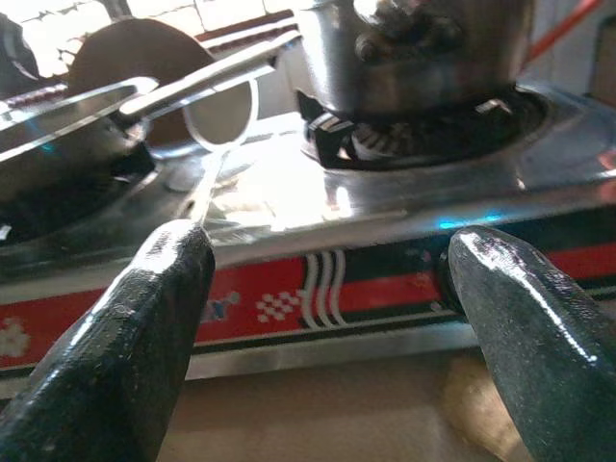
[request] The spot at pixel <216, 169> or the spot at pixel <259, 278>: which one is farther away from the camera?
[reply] The spot at pixel <216, 169>
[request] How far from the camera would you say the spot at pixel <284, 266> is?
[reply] 0.247 meters
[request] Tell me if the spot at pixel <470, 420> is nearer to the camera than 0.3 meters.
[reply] Yes
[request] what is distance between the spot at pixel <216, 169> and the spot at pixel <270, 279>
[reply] 0.189 meters
